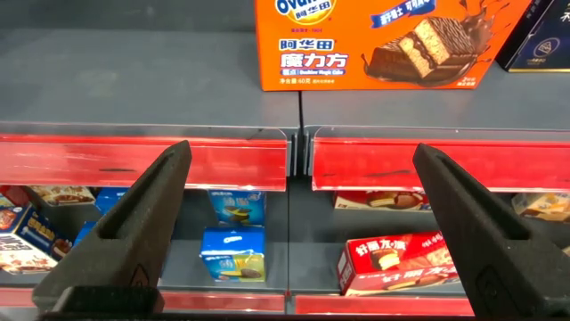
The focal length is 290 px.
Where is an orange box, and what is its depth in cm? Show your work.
Position in the image: (337, 45)
Edges: (257, 45), (501, 45)
Apparent size = 501 - 257 = 244 px
True size ≈ 17.4 cm
Depth = focal length · true size / apparent size = 290 · 17.4 / 244 = 20.7 cm
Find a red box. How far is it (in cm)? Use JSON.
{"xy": [398, 262], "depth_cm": 45.2}
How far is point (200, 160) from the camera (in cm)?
21.4
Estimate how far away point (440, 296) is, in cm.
51.6
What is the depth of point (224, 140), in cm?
20.9
